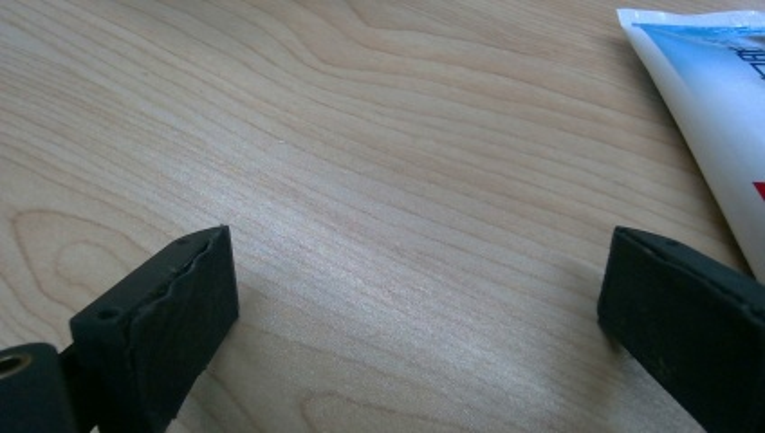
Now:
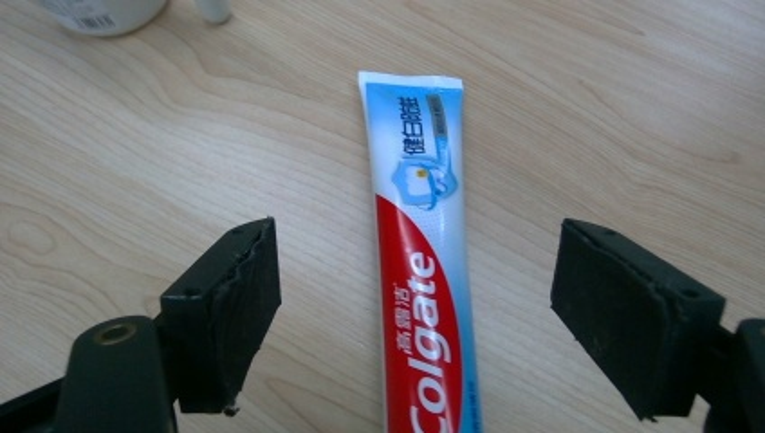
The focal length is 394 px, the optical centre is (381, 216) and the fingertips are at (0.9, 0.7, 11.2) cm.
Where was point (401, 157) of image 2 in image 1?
out of view
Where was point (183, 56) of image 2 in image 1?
[329, 6]
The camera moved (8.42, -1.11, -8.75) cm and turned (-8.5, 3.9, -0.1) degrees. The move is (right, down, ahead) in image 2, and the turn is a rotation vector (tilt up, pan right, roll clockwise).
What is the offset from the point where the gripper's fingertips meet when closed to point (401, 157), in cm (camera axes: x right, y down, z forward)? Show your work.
In image 1: out of view, so can't triangulate
Depth ≈ 18.5 cm
Right of the camera = (x - centre x) · depth / focal length = (401 - 381) · 18.5 / 394 = 0.9 cm
Down from the camera = (y - centre y) · depth / focal length = (157 - 216) · 18.5 / 394 = -2.8 cm
Offset = (right, down, depth) - fingertips = (0.9, -2.8, 18.5) - (0.9, 0.7, 11.2) = (0.0, -3.5, 7.3) cm
If I closed now, would that point be between the fingertips? no
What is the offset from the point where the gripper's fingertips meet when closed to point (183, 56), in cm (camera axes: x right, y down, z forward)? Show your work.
In image 1: (329, 6)
Lens distortion: small
Without the rotation = (329, 6) rotated by (8.5, -3.9, 0.1) degrees = (295, -80)
Parallax in y = -80 - 56 = -136 px
Pixels from centre = -80 - 216 = -296 px
Depth = (focal length · move down - pixels from centre · move ahead) / parallax = (394 · (-1.11) - (-296) · (-8.75)) / (-136) = (-437.34 - 2590) / (-136) = -3027.34 / (-136) = 22.3 cm
Right of the camera ≈ -11.4 cm
Down from the camera ≈ -9.1 cm
Offset = (right, down, depth) - fingertips = (-11.4, -9.1, 22.3) - (0.9, 0.7, 11.2) = (-12.3, -9.8, 11.1) cm
If I closed now, would that point be between the fingertips? no
